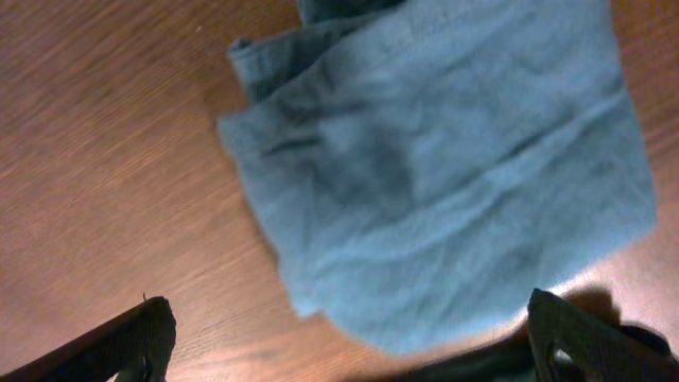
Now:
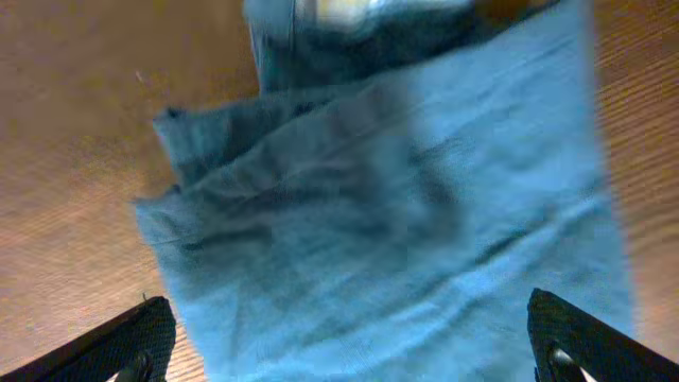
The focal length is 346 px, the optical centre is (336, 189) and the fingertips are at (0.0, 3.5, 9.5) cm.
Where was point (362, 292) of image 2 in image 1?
[408, 186]
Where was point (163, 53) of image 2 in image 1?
[218, 7]
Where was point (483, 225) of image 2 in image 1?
[508, 126]
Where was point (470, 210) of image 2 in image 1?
[496, 114]
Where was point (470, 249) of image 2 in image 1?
[499, 147]
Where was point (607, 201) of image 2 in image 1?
[624, 100]
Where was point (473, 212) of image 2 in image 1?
[499, 115]
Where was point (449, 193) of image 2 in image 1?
[477, 99]
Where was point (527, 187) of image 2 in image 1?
[546, 94]
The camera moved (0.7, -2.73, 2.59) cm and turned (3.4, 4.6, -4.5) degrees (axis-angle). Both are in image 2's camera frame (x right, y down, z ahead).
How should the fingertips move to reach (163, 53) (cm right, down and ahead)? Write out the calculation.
In image 1: (218, 7)
Lens distortion: small
With the camera's turn undone = (218, 7) rotated by (-3.4, -4.6, 4.5) degrees = (204, 18)
Shift in x = 204 − 163 = 41 px
Pixels from centre = 204 − 336 = -132 px
Depth = (focal length × move right − pixels from centre × move ahead) / shift = (346 × 0.7 − (-132) × 2.59) / 41 = (242.2 − (-341.88)) / 41 = 584.08 / 41 = 14.2 cm
Right of the camera ≈ -7.2 cm
Down from the camera ≈ -5.7 cm
Offset = (right, down, depth) − fingertips = (-7.2, -5.7, 14.2) − (0.0, 3.5, 9.5) = (-7.2, -9.2, 4.7) cm
Between the fingers? no
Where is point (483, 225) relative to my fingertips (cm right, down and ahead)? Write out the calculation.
In image 1: (508, 126)
Lens distortion: small
With the camera's turn undone = (508, 126) rotated by (-3.4, -4.6, 4.5) degrees = (477, 161)
Shift in y = 161 − 225 = -64 px
Pixels from centre = 161 − 189 = -28 px
Depth = (focal length × move down − pixels from centre × move ahead) / shift = (346 × (-2.73) − (-28) × 2.59) / (-64) = (-944.58 − (-72.52)) / (-64) = -872.06 / (-64) = 13.6 cm
Right of the camera = (x − centre x) × depth / focal length = (483 − 336) × 13.6 / 346 = 5.8 cm
Down from the camera = (y − centre y) × depth / focal length = (225 − 189) × 13.6 / 346 = 1.4 cm
Offset = (right, down, depth) − fingertips = (5.8, 1.4, 13.6) − (0.0, 3.5, 9.5) = (5.8, -2.1, 4.1) cm
Between the fingers? no
